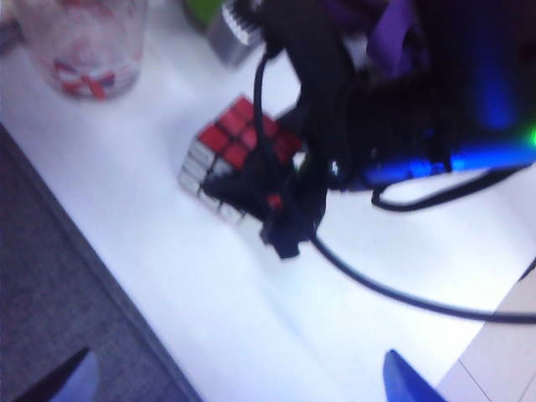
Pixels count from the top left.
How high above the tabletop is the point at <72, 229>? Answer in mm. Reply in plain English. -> The point at <72, 229> is 18 millimetres above the tabletop.
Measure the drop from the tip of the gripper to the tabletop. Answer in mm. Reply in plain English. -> The tool tip's height over the tabletop is 180 millimetres.
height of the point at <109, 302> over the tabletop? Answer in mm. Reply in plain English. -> The point at <109, 302> is 20 millimetres above the tabletop.
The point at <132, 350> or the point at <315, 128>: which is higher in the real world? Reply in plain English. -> The one that's higher is the point at <315, 128>.
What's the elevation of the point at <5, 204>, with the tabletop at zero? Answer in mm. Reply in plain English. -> Measured up from the tabletop, the point at <5, 204> is at 21 millimetres.
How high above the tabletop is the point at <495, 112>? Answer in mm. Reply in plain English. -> Measured up from the tabletop, the point at <495, 112> is at 182 millimetres.
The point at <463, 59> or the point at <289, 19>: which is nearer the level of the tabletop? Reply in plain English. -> Of the point at <463, 59> and the point at <289, 19>, the point at <289, 19> is lower.
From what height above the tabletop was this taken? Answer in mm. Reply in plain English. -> The lens's height over the tabletop is 279 millimetres.
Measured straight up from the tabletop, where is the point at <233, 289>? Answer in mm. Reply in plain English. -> Relative to the tabletop, the height of the point at <233, 289> is 0 millimetres.
